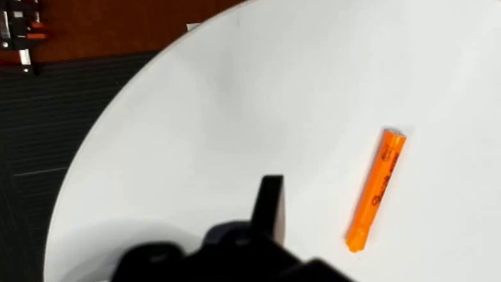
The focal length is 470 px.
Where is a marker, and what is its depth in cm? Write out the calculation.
Location: (375, 191)
Edge pixels: (350, 250), (396, 130)
Span in pixels = √((396 − 350)² + (250 − 130)²) = 129 px
True span ≈ 11.7 cm
Depth = focal length × true span / span in pixels = 470 × 11.7 / 129 = 42.6 cm
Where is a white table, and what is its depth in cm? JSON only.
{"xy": [451, 68], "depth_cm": 41.3}
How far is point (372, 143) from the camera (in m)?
0.42
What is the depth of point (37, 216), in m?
1.13
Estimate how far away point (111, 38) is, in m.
1.04
